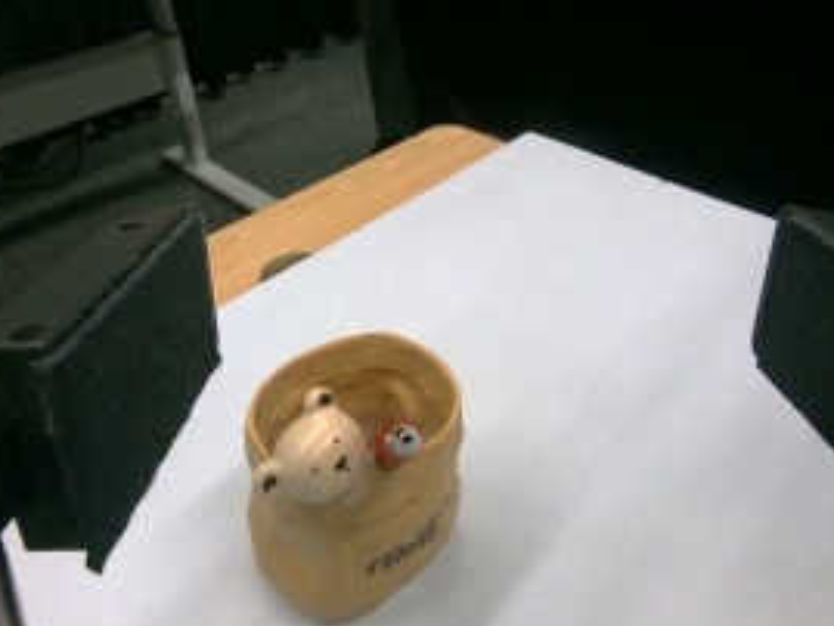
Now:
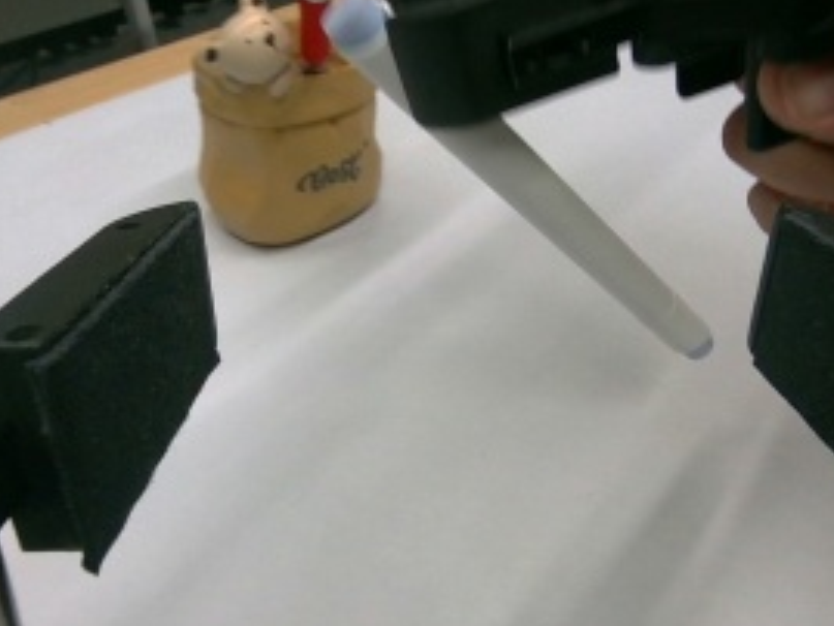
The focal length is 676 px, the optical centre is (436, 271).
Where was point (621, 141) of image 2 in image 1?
[731, 419]
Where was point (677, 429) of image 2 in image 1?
out of view
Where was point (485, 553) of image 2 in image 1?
out of view
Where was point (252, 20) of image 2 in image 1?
[319, 432]
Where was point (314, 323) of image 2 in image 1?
out of view
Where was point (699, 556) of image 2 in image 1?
out of view
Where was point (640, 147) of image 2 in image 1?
[754, 431]
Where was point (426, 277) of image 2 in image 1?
out of view
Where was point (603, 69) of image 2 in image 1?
moved
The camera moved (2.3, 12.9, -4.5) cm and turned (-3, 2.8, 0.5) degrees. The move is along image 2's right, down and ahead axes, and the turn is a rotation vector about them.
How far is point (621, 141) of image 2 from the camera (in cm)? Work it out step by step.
Match in image 1: (731, 419)
Lens distortion: small
Without the rotation = (731, 419) rotated by (3, -2.8, -0.5) degrees = (691, 377)
Parallax in y = 377 - 141 = 236 px
Pixels from centre = 377 - 271 = 106 px
Depth = (focal length * move down - pixels from centre * move ahead) / parallax = (676 * 12.9 - 106 * (-4.5)) / 236 = (8720.4 - (-477)) / 236 = 9197.4 / 236 = 39.0 cm
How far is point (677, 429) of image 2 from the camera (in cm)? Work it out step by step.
Match in image 1: out of view, so can't triangulate
Depth by eye: about 22.9 cm
